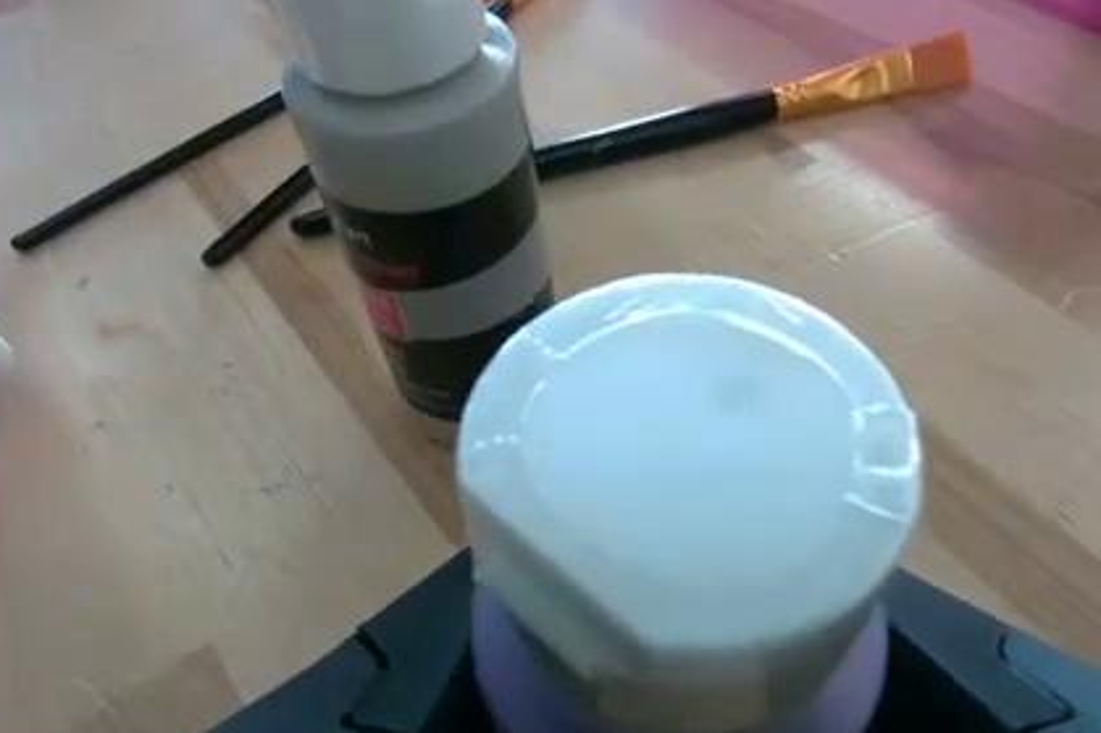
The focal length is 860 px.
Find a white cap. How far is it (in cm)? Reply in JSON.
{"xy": [382, 11], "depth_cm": 10.2}
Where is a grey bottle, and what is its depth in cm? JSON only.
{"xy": [400, 88], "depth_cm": 11.0}
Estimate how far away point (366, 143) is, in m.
0.114
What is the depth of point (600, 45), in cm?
25.5
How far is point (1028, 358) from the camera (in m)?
0.174
